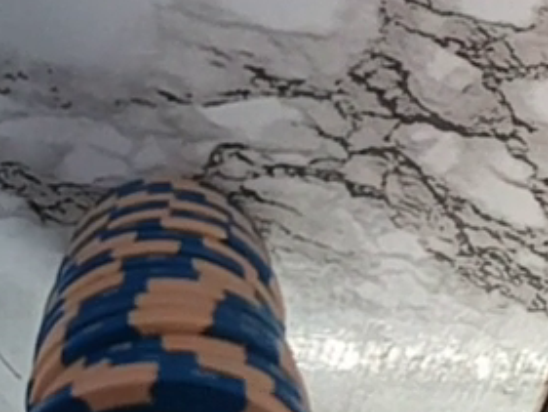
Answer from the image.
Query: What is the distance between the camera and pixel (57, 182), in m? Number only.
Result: 0.119
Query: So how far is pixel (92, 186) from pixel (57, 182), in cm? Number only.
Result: 0.7
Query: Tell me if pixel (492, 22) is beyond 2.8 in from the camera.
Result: yes
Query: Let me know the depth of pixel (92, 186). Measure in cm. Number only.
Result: 12.1
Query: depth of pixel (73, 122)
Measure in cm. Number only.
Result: 11.5
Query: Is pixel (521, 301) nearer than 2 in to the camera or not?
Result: no
